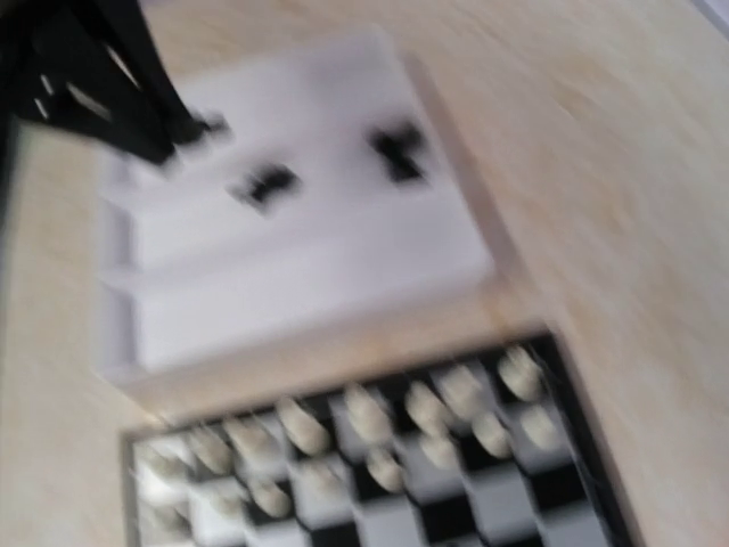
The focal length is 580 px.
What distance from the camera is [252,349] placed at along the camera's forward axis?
362 millimetres

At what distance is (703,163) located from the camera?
0.413m

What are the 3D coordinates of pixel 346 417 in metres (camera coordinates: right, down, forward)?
(-0.007, 0.085, 0.338)

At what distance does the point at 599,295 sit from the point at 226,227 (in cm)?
27.8

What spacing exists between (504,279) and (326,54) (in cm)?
26.3

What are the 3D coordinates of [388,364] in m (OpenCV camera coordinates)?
(0.019, 0.058, 0.369)

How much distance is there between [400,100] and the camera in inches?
19.20

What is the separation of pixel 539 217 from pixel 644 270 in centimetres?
8.3

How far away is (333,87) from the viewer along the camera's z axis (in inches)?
20.07

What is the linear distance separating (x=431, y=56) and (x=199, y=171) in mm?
236

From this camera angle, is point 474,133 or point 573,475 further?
point 474,133

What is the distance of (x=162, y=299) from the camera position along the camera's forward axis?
41.9cm

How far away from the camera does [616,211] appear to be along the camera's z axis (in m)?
0.403

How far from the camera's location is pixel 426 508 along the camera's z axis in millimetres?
304

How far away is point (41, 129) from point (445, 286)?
463mm

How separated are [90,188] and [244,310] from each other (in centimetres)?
21.3

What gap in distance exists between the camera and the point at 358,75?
1.682 ft

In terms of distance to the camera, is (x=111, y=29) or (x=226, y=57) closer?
(x=111, y=29)

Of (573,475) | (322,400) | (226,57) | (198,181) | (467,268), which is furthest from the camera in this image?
(226,57)

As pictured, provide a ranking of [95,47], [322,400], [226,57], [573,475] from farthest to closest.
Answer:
[226,57] → [322,400] → [573,475] → [95,47]

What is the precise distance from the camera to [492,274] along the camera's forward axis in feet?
1.283

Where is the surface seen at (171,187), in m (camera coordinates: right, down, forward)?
(-0.151, -0.070, 0.453)

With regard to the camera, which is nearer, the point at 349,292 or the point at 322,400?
the point at 322,400
